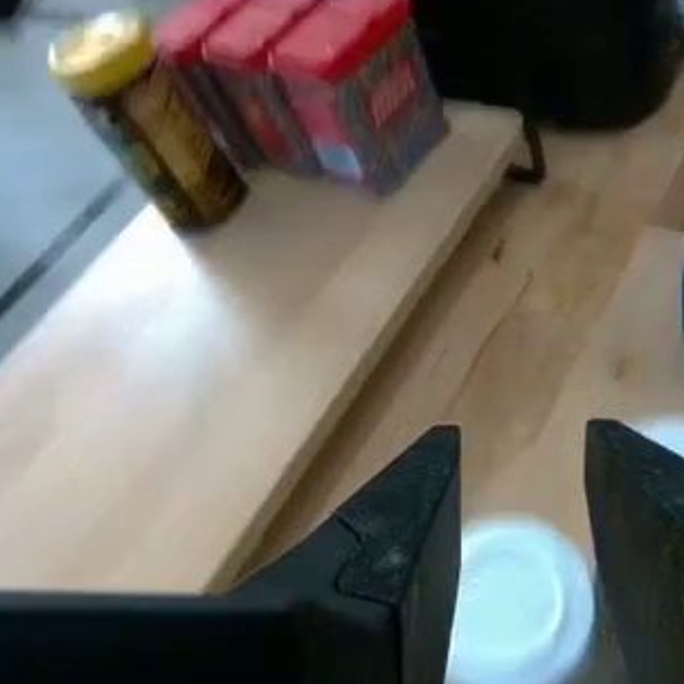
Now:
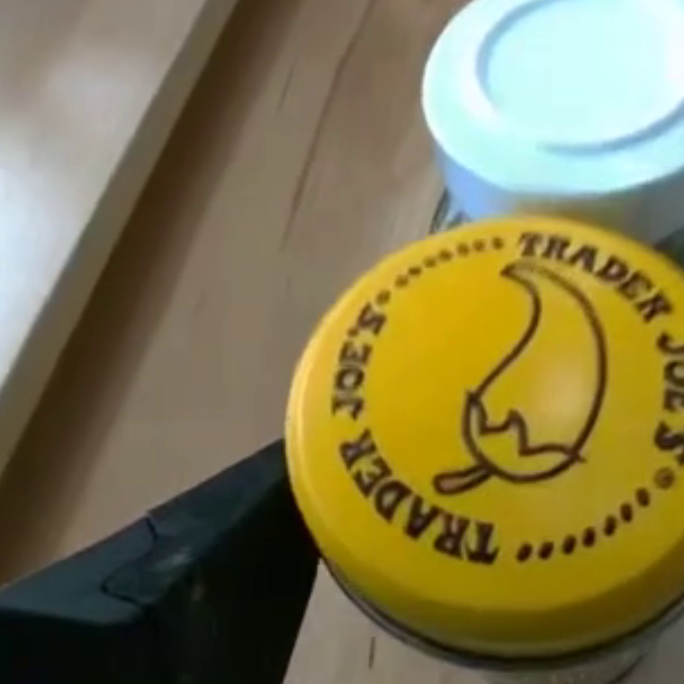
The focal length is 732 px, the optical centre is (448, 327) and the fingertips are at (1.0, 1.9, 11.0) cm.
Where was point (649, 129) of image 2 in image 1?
[532, 660]
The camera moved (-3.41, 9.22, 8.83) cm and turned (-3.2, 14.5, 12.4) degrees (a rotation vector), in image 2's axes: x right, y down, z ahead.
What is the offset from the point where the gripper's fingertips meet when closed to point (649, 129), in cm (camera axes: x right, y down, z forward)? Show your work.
In image 1: (532, 660)
Lens distortion: small
Corrected for the turn = (532, 660) rotated by (3.2, -14.5, -12.4) degrees = (411, 604)
Shift in y = 604 - 129 = 475 px
Pixels from centre = 604 - 327 = 277 px
Depth = (focal length * move down - pixels from centre * move ahead) / shift = (732 * 9.22 - 277 * 8.83) / 475 = (6749.04 - 2445.91) / 475 = 4303.13 / 475 = 9.1 cm
Right of the camera = (x - centre x) * depth / focal length = (649 - 448) * 9.1 / 732 = 2.5 cm
Down from the camera = (y - centre y) * depth / focal length = (129 - 327) * 9.1 / 732 = -2.5 cm
From the fingertips = (right, down, depth) - fingertips = (2.5, -2.5, 9.1) - (1.0, 1.9, 11.0) = (1.5, -4.4, -1.9) cm
If I closed now, would that point be between the fingertips? no
